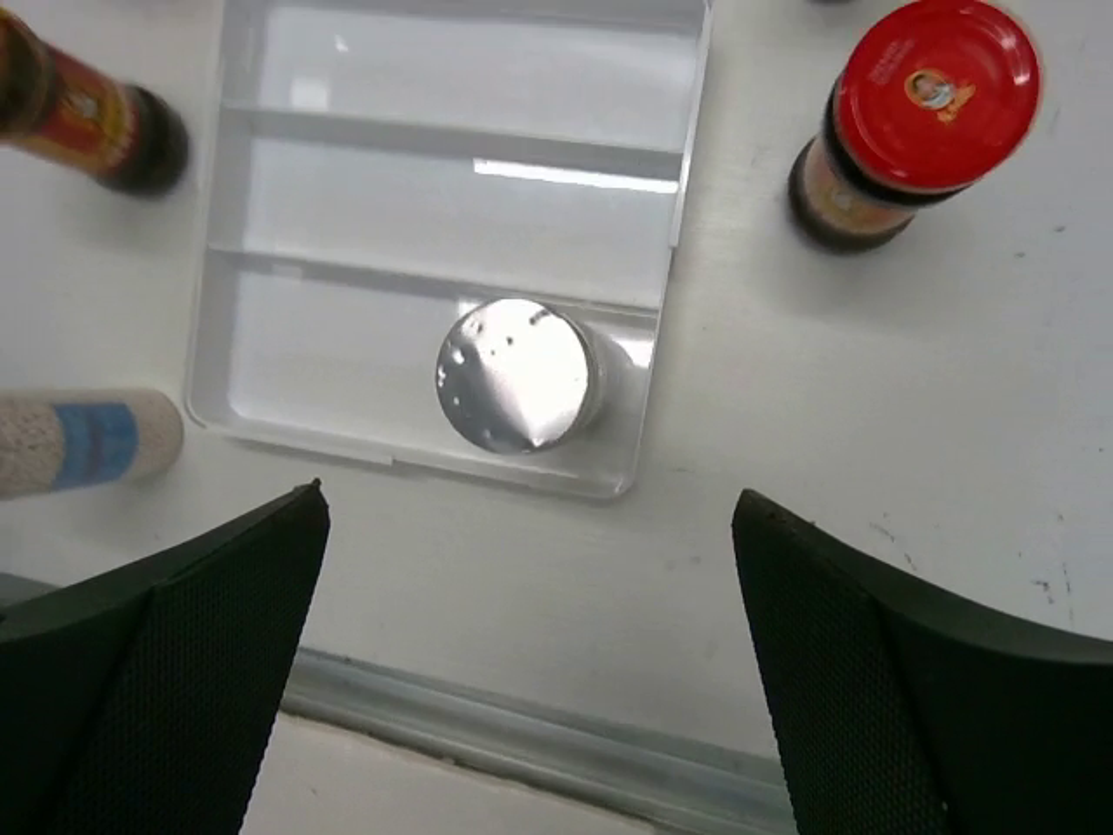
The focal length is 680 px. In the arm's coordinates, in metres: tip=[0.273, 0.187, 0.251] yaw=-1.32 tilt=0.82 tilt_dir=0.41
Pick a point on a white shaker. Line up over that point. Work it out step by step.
White shaker: at (517, 374)
Where the gripper would land: (621, 422)
Gap right in the image ≈ -0.025 m
Gap up in the image ≈ 0.028 m
Image right, in the arm's axes = (cos(yaw), sin(yaw)) = (cos(-1.32), sin(-1.32)) = (0.248, -0.969)
Image up, in the arm's axes = (-sin(yaw), cos(yaw)) = (0.969, 0.248)
Move = gap right × image right + gap up × image up = -0.025 × (0.248, -0.969) + 0.028 × (0.969, 0.248) = (0.021, 0.031) m
Target = tip + move = (0.273, 0.187) + (0.021, 0.031) = (0.294, 0.218) m
Distance to move = √(0.021² + 0.031²) = 0.037 m
Lined up already (within 0.02 m)? 0.037 ≥ 0.02, so no
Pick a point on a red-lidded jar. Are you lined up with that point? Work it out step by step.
Red-lidded jar: at (913, 113)
Where the gripper would land: (621, 422)
Gap right in the image ≈ 0.112 m
Gap up in the image ≈ 0.120 m
Image right, in the arm's axes = (cos(yaw), sin(yaw)) = (cos(-1.32), sin(-1.32)) = (0.248, -0.969)
Image up, in the arm's axes = (-sin(yaw), cos(yaw)) = (0.969, 0.248)
Move = gap right × image right + gap up × image up = 0.112 × (0.248, -0.969) + 0.120 × (0.969, 0.248) = (0.144, -0.079) m
Target = tip + move = (0.273, 0.187) + (0.144, -0.079) = (0.417, 0.108) m
Distance to move = √(0.144² + (-0.079)²) = 0.164 m
Lined up (within 0.02 m)? 0.164 ≥ 0.02, so no
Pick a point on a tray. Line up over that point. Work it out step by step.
Tray: at (470, 176)
Where the gripper would land: (621, 422)
Gap right in the image ≈ -0.089 m
Gap up in the image ≈ 0.141 m
Image right, in the arm's axes = (cos(yaw), sin(yaw)) = (cos(-1.32), sin(-1.32)) = (0.248, -0.969)
Image up, in the arm's axes = (-sin(yaw), cos(yaw)) = (0.969, 0.248)
Move = gap right × image right + gap up × image up = -0.089 × (0.248, -0.969) + 0.141 × (0.969, 0.248) = (0.115, 0.121) m
Target = tip + move = (0.273, 0.187) + (0.115, 0.121) = (0.388, 0.308) m
Distance to move = √(0.115² + 0.121²) = 0.167 m
Lined up already (within 0.02 m)? 0.167 ≥ 0.02, so no
